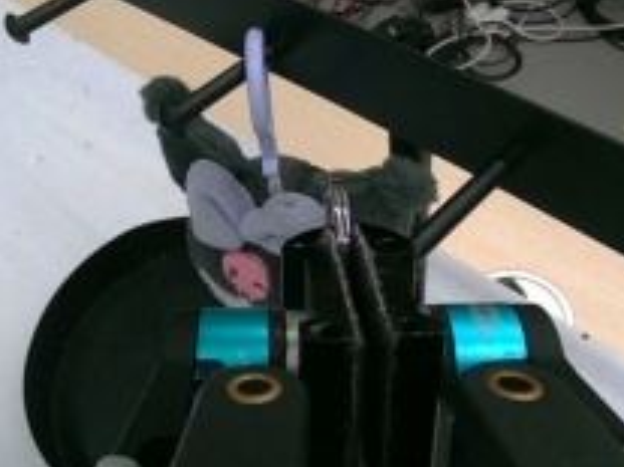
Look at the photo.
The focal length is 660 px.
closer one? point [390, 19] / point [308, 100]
I'd say point [308, 100].
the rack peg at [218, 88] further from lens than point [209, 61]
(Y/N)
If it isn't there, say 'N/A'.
N.
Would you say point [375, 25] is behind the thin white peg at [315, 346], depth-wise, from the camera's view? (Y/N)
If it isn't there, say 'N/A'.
N/A
